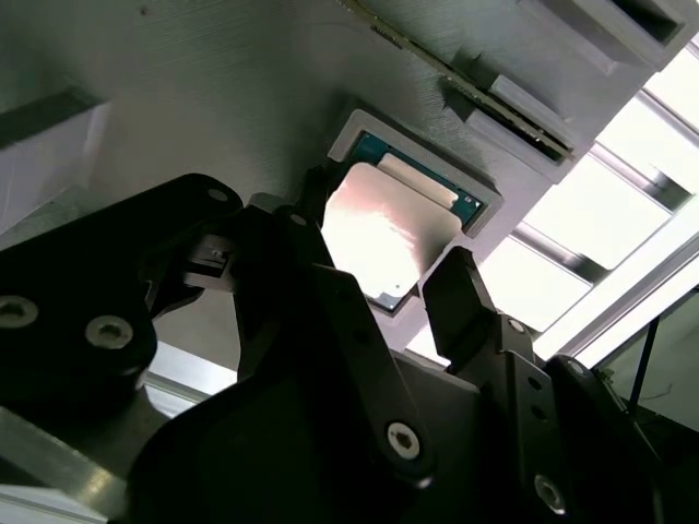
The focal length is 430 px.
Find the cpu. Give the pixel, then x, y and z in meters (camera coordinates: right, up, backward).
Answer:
(377,249), at (0.010, 0.004, -0.147)

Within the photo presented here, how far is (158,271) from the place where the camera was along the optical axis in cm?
9.3

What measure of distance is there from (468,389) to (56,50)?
14.7 cm

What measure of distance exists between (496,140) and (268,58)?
70 millimetres

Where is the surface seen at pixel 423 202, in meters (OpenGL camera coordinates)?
(0.024, 0.019, -0.137)

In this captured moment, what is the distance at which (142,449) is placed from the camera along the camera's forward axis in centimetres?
6.0

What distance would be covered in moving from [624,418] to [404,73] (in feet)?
0.352

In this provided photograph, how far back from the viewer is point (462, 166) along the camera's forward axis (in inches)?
5.68

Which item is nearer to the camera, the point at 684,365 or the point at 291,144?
the point at 291,144

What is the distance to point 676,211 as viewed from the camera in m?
0.162

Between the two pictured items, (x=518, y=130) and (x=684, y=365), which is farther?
(x=684, y=365)

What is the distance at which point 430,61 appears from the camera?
0.388 ft

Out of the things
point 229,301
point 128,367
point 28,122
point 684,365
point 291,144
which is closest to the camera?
point 128,367

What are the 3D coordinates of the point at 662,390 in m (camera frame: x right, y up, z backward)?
(0.894, -0.368, -1.217)

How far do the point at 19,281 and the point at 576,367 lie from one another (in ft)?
0.395

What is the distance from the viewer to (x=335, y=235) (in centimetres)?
14.5

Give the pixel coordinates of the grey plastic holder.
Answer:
(350, 133)

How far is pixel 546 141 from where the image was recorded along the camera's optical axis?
0.385ft

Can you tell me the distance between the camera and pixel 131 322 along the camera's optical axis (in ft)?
0.225
